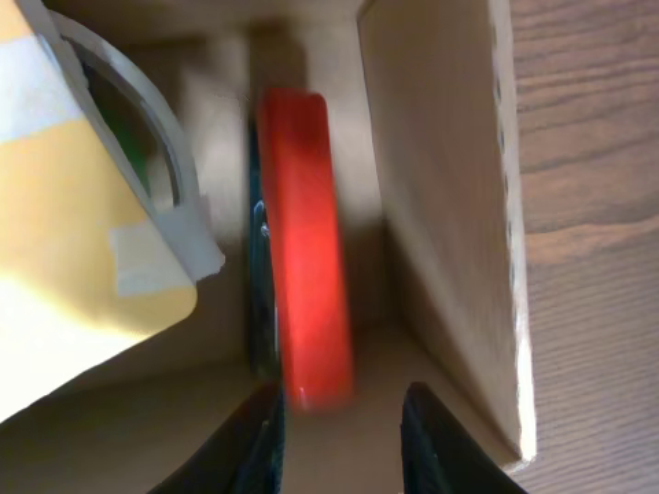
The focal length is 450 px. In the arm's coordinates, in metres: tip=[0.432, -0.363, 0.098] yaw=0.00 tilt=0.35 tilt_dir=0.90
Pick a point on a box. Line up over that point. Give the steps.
Box: pixel (402, 61)
Going straight down, the gripper lands at: (286, 284)
Error right in the picture ≈ 0.033 m
Error up in the picture ≈ 0.083 m
Picture right, in the arm's axes = (cos(yaw), sin(yaw)) = (cos(0.00), sin(0.00)) = (1.000, 0.000)
Picture up, in the arm's axes = (-sin(yaw), cos(yaw)) = (0.000, 1.000)
Move = error right × picture right + error up × picture up = 0.033 × (1.000, 0.000) + 0.083 × (0.000, 1.000) = (0.033, 0.083) m
Goal = tip + move = (0.432, -0.363) + (0.033, 0.083) = (0.465, -0.280) m
Length of the move = √(0.033² + 0.083²) = 0.089 m
Lined up to begin with (within 0.02 m)? 0.089 ≥ 0.02, so no
